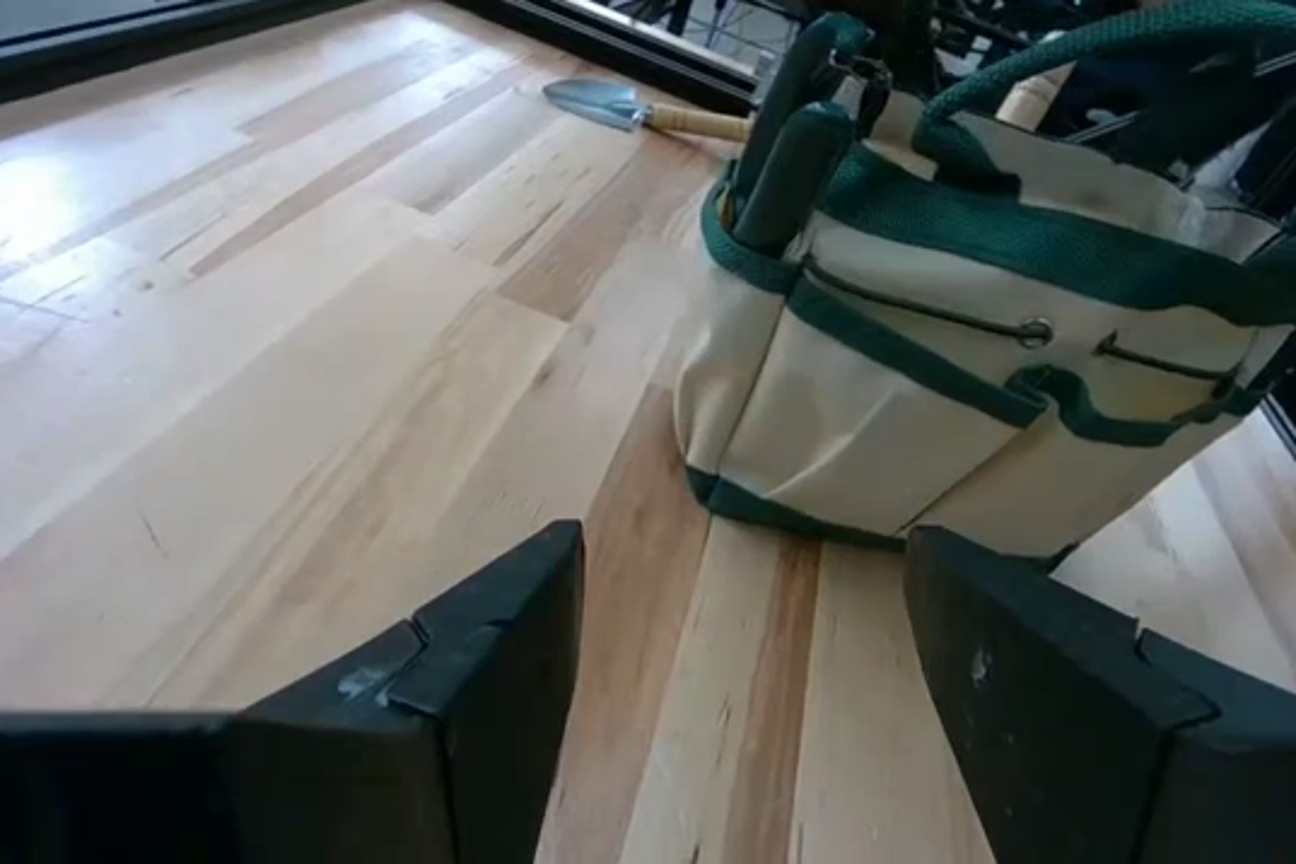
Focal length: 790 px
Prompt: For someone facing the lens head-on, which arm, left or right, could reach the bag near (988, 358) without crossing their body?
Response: left

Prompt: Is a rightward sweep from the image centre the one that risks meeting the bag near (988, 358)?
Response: yes

